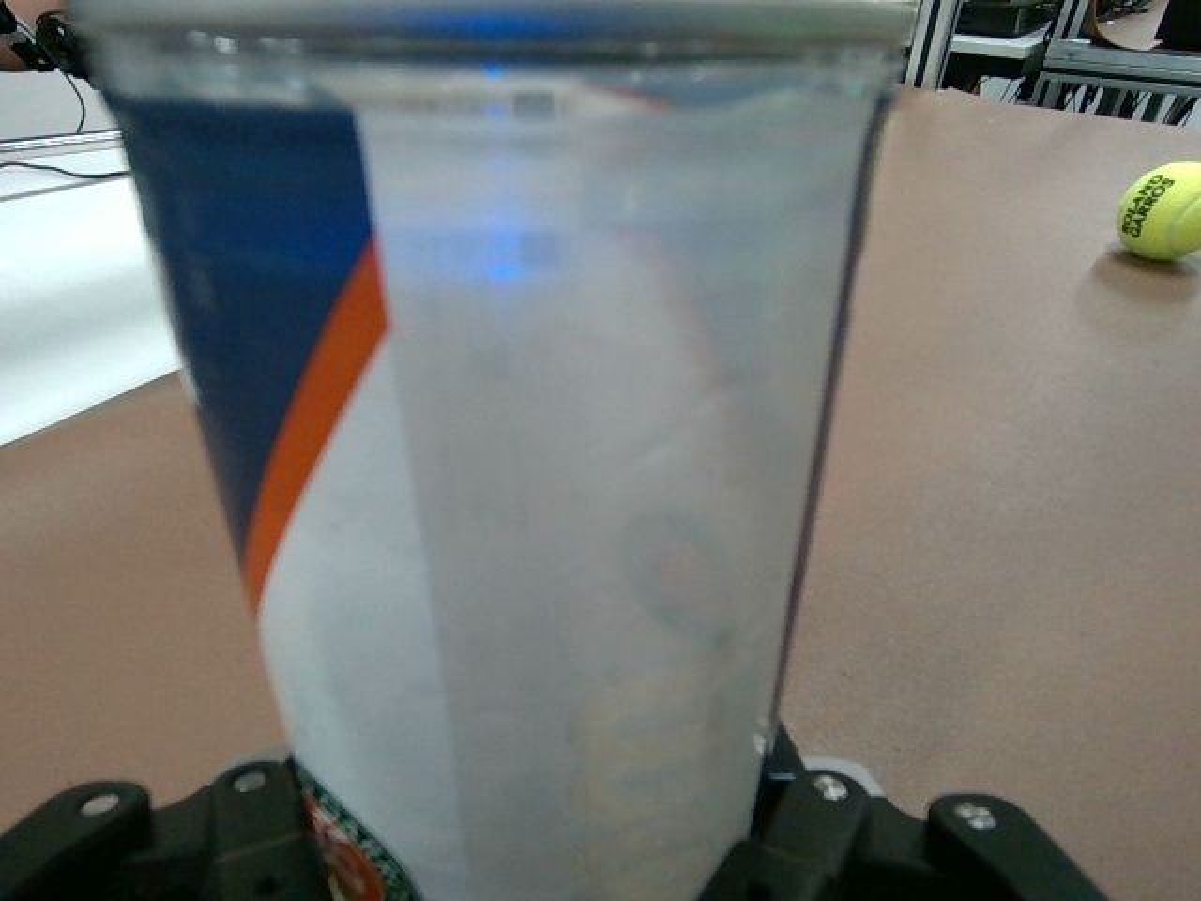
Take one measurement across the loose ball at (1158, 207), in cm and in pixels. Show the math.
Physical span: about 6.7 cm
Edge pixels: (1158, 166), (1158, 261)
Apparent span = 261 - 166 = 95 px
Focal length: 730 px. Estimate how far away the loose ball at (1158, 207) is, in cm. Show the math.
Distance = focal length * physical span / apparent span = 730 * 6.7 / 95 = 51.5 cm
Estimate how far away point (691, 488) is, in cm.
7.9
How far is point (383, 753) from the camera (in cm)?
9.0
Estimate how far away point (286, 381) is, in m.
0.071
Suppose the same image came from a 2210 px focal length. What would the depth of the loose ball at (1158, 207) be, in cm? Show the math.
Distance = focal length * physical span / apparent span = 2210 * 6.7 / 95 = 155.9 cm
